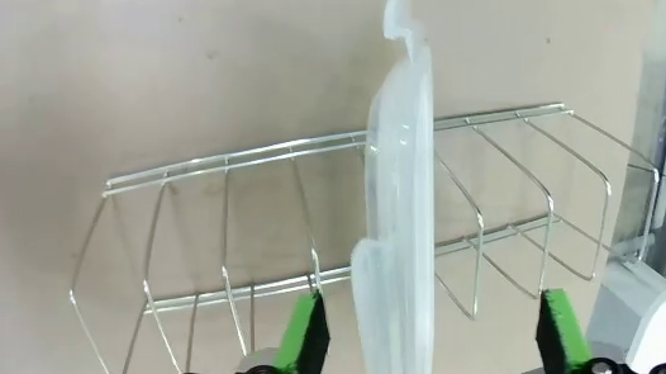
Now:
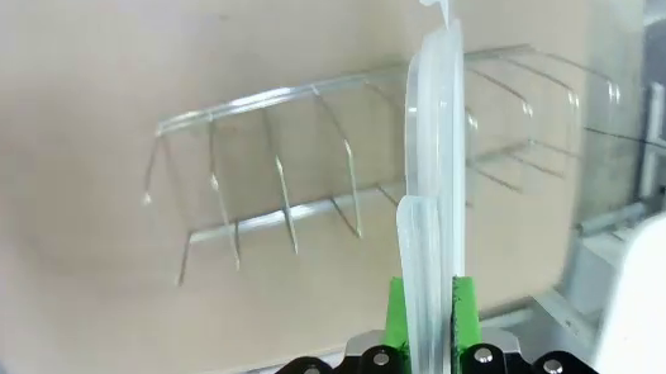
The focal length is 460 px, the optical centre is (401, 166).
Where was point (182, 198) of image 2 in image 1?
[136, 265]
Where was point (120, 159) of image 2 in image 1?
[66, 216]
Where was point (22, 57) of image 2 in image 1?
out of view
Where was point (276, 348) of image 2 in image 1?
out of view
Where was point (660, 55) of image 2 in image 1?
out of view
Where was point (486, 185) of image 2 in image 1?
[496, 262]
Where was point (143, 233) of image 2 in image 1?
[95, 298]
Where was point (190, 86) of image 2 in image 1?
[141, 140]
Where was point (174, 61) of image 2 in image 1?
[121, 108]
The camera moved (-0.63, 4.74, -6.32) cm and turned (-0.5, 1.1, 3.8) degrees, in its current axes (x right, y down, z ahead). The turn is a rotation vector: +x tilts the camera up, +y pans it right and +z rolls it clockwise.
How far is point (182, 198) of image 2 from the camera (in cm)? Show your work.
In image 1: (136, 265)
Lens distortion: too large to triangulate
Depth by eye: about 31.2 cm
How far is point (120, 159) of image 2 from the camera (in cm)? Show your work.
In image 1: (66, 216)
Lens distortion: too large to triangulate
Depth by eye: about 28.6 cm
